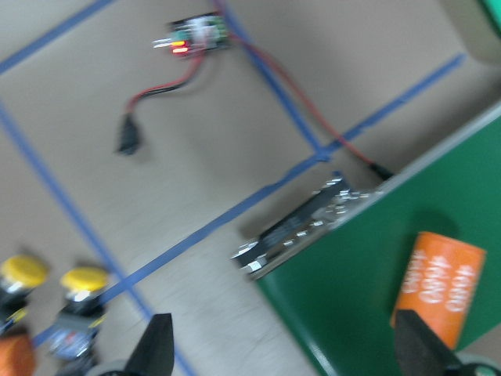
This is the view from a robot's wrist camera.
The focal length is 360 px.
After a horizontal mirror of the image, is the yellow button at x=25, y=269 found to the right or left of the orange cylinder at x=444, y=268?
=> right
From the wrist camera's view, if the gripper slides right, is it moving toward or away from the yellow button at x=25, y=269?
=> away from
